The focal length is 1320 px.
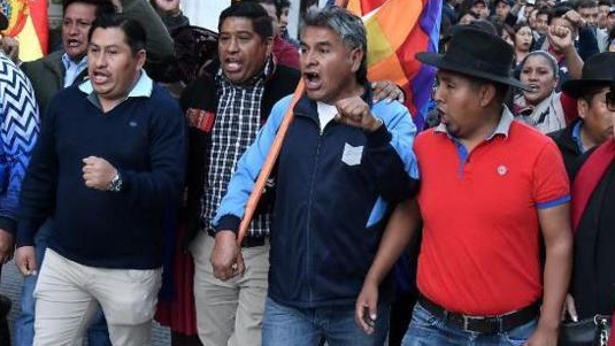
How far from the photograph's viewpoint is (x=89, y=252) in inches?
191

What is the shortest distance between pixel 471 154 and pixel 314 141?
571mm

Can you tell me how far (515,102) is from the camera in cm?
699

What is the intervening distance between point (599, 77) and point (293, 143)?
1.37 m

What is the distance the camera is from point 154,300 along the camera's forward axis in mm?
4997

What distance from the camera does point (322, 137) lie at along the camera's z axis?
4532 mm

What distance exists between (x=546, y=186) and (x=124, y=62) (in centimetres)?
165

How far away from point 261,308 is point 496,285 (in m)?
1.07

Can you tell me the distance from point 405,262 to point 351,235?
1110 millimetres

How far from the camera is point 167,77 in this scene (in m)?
6.10

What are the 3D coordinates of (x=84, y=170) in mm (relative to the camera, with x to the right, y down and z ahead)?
(-769, -8, 4537)

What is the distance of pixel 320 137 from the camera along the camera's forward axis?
14.9 ft

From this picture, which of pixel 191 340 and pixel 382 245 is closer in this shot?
pixel 382 245

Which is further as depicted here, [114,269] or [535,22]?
[535,22]

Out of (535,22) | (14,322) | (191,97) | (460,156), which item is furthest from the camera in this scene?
(535,22)

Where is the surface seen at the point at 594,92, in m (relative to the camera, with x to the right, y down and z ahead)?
(1.14, -0.32, 5.26)

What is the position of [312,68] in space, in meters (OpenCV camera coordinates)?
(0.02, -0.36, 4.54)

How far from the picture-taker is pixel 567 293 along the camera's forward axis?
422cm

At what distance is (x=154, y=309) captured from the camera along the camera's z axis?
506cm

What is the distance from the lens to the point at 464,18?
13.6m

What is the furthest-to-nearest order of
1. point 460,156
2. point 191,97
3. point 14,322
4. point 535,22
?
point 535,22 > point 14,322 > point 191,97 > point 460,156

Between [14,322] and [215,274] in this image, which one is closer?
[215,274]

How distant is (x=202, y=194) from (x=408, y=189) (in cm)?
105
